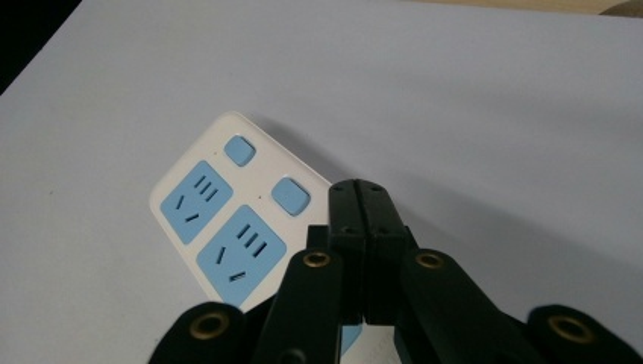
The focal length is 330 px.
For this image, determine the depth of pixel (125, 342).
=> From the lens, pixel (125, 342) is about 17.9 cm away.
How far from pixel (220, 164) is pixel (52, 322)?
=> The distance of pixel (52, 322) from pixel (220, 164) is about 16.0 cm.
Taking depth into account, what's the distance between pixel (617, 131) and pixel (125, 342)?
=> The Euclidean distance from pixel (617, 131) to pixel (125, 342) measures 25.7 cm.
